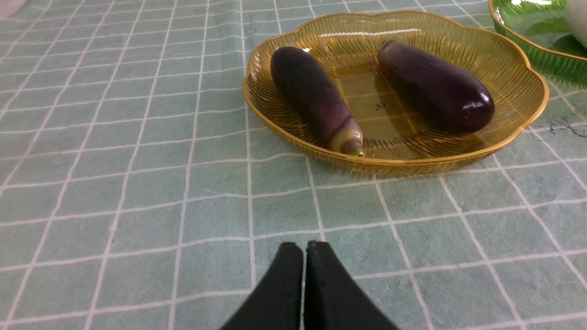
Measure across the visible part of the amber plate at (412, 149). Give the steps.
Real size ≈ 23.7 cm
Edges: (245, 100), (547, 87)
Size in the image = √((547 - 245)² + (100 - 87)²) = 302 px
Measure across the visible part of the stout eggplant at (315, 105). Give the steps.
Real size ≈ 3.7 cm
Edges: (302, 117), (336, 89)
Size in the image = √((336 - 302)² + (117 - 89)²) = 44 px
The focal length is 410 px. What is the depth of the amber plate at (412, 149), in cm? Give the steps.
Distance from the camera = focal length · real size / size in the image = 410 · 23.7 / 302 = 32.2 cm
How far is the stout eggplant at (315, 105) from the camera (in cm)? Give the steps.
Distance from the camera = focal length · real size / size in the image = 410 · 3.7 / 44 = 34.5 cm
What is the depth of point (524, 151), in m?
0.328
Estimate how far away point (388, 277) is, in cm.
25.0
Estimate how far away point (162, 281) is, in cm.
25.6
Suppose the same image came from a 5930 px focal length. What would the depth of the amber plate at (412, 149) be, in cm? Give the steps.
Distance from the camera = focal length · real size / size in the image = 5930 · 23.7 / 302 = 465.4 cm
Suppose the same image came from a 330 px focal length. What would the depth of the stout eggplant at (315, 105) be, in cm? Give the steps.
Distance from the camera = focal length · real size / size in the image = 330 · 3.7 / 44 = 27.8 cm
